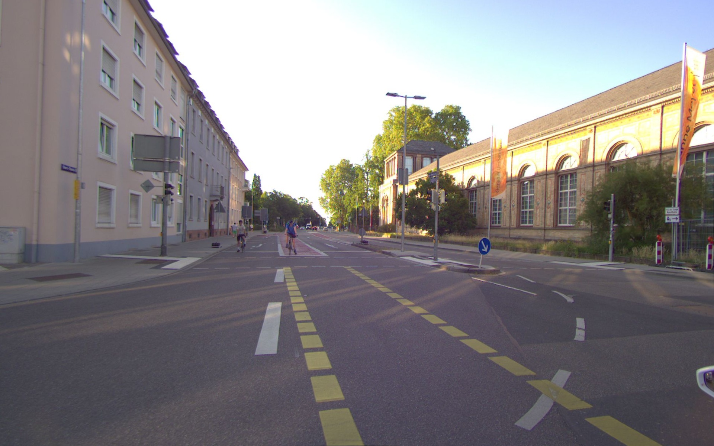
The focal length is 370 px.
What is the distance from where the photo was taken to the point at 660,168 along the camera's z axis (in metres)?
18.9

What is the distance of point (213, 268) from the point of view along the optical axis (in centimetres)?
1167

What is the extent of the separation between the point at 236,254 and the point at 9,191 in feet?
25.2

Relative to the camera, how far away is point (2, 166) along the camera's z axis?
1121 cm

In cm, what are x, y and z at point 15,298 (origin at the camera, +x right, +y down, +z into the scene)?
(-667, 135, 709)

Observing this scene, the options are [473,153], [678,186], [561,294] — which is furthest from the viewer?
[473,153]

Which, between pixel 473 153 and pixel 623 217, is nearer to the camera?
pixel 623 217

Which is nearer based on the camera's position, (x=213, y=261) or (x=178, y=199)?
(x=213, y=261)

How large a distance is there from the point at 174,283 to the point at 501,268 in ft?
34.4

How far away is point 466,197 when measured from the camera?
4620 cm

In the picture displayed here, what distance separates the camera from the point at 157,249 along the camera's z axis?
55.6 feet

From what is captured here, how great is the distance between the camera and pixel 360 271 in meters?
11.2

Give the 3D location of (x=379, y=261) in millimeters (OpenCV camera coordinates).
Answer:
(772, 1367, 14534)

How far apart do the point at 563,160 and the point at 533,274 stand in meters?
23.7

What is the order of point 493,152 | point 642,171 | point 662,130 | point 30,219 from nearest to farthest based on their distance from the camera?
1. point 30,219
2. point 642,171
3. point 662,130
4. point 493,152

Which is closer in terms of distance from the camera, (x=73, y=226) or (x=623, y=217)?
(x=73, y=226)

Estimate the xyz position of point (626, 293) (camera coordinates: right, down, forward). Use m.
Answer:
(6.41, 1.56, 8.81)

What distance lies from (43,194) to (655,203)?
86.6 ft

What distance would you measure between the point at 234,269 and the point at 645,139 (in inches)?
1057

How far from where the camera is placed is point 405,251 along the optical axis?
19.1 metres

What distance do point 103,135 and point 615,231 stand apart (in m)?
25.9

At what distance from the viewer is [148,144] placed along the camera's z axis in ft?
52.6

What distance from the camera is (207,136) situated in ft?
119
